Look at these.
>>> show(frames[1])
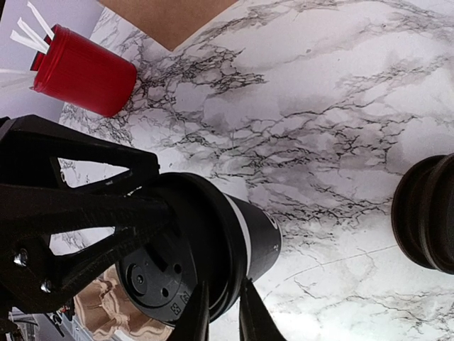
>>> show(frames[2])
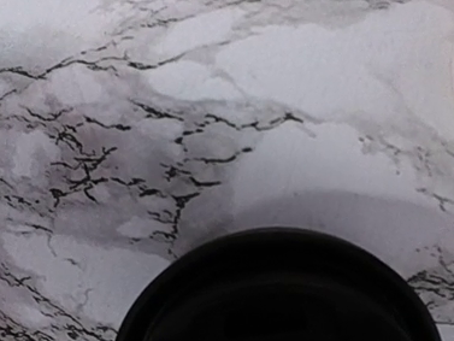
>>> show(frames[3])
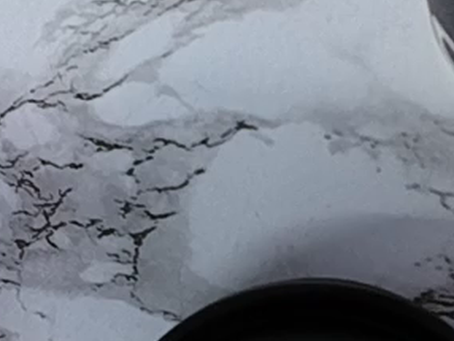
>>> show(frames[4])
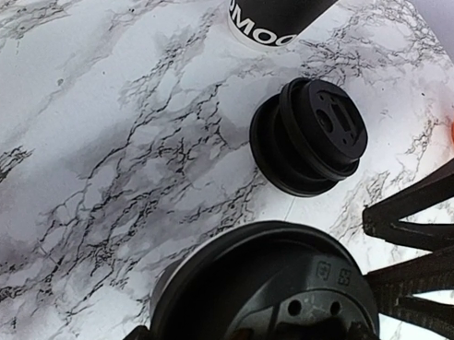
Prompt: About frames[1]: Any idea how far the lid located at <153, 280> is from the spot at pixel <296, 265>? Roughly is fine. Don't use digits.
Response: five inches

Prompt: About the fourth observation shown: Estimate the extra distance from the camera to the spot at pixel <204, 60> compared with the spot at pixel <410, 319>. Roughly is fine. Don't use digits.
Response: six inches

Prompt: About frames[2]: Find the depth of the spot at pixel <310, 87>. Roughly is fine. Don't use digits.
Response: five inches

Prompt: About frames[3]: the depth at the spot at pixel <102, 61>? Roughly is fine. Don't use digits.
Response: six inches

